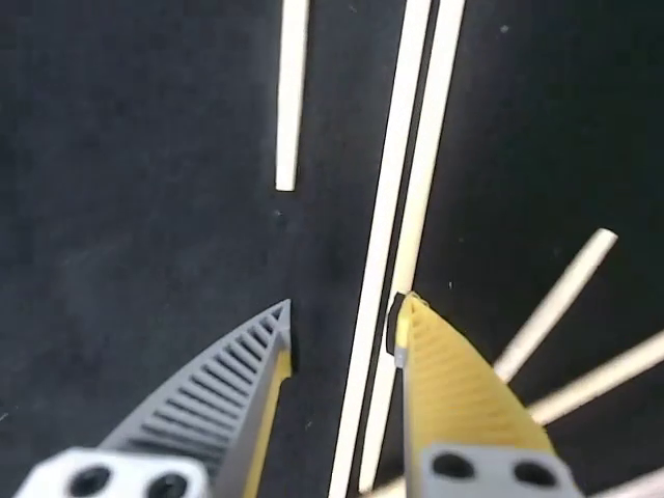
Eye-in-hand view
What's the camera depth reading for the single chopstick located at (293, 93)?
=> ~13.0 centimeters
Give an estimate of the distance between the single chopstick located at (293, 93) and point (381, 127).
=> ~2.6 centimeters
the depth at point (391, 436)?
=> ~15.8 centimeters
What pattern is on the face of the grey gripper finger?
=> Parallel ridges or slats
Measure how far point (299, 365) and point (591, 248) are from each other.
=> ~9.6 centimeters
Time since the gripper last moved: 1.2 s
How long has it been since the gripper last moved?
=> It has been 1.2 seconds since the gripper last moved.
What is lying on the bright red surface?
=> The surface is black, not red; pale sticks lie on it.
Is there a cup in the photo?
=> No, there isn't.
